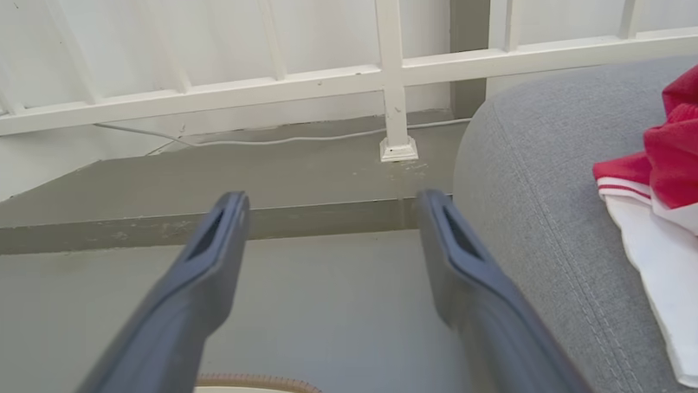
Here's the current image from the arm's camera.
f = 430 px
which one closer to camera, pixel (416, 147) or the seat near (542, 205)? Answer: That would be the seat near (542, 205).
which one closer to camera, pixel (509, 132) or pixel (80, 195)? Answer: That would be pixel (509, 132).
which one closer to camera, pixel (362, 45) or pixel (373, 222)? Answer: That would be pixel (373, 222).
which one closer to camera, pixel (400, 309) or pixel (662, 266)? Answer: That would be pixel (662, 266).
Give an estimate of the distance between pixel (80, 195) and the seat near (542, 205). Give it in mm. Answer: It's about 934 millimeters.
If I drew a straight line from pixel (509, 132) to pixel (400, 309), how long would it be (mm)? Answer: roughly 343 millimeters
